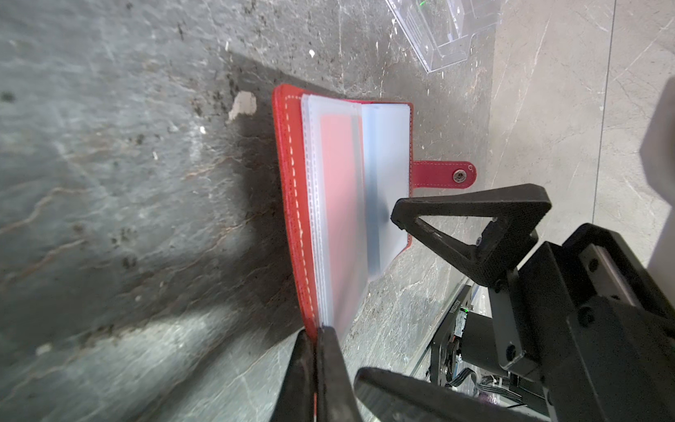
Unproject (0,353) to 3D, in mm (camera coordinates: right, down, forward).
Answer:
(-68, 27, 52)

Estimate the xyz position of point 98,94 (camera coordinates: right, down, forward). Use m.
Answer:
(-0.056, -0.026, 0.059)

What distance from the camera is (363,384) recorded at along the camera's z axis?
0.099 metres

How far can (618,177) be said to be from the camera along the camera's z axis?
1.783ft

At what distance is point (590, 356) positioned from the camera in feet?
0.359

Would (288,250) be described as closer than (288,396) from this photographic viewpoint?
No

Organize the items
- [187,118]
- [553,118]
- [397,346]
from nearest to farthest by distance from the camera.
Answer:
1. [187,118]
2. [397,346]
3. [553,118]

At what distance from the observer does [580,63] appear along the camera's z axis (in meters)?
0.547

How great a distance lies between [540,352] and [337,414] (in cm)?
12.6

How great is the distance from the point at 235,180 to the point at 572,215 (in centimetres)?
70.3

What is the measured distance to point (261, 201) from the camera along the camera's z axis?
0.102m

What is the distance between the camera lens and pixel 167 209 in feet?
0.245

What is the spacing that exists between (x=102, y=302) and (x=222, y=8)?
8.6 cm

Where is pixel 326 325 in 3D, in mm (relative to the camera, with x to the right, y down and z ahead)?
(-4, 36, 95)

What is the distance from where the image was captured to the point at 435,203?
163mm

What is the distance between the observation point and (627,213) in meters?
0.544

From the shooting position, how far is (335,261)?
10.6 centimetres

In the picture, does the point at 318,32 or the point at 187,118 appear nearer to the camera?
the point at 187,118

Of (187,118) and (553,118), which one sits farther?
(553,118)

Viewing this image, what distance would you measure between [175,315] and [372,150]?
0.361 ft

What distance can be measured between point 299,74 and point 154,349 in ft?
0.342

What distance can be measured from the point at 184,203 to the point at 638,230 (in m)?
0.745

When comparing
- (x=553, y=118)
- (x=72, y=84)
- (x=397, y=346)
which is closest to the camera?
(x=72, y=84)
